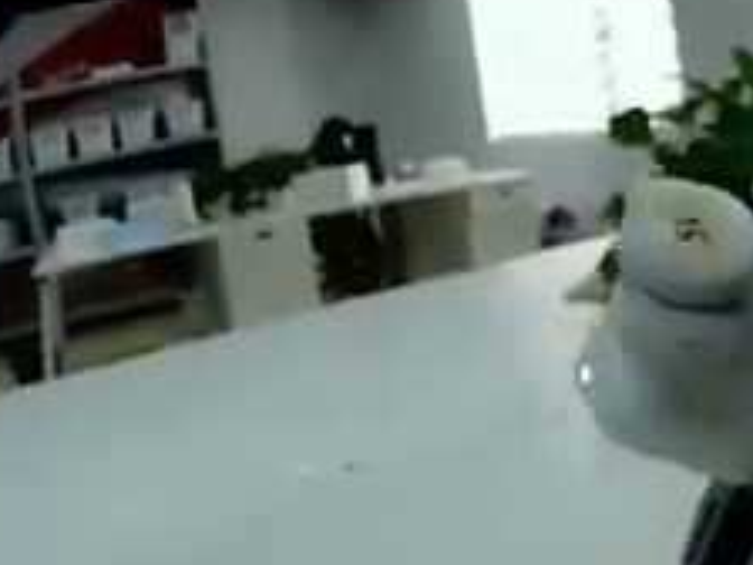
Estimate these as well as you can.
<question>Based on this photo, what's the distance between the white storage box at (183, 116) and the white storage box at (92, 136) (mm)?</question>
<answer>728 millimeters</answer>
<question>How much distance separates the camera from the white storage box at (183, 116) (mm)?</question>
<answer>5197 millimeters</answer>
